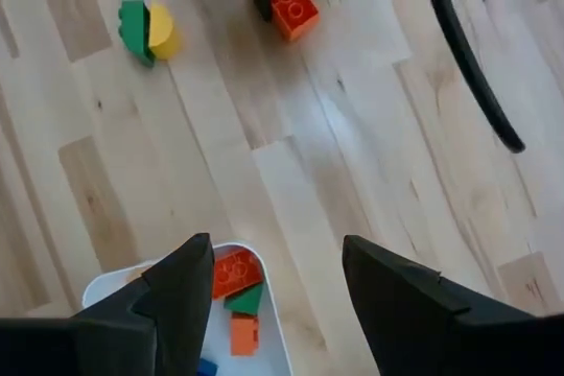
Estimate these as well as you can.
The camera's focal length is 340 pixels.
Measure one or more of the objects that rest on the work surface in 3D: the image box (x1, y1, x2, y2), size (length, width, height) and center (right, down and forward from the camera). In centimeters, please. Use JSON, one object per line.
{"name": "yellow toy block", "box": [148, 3, 181, 60], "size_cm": [4.2, 2.2, 3.1], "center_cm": [-10.6, -14.3, 30.7]}

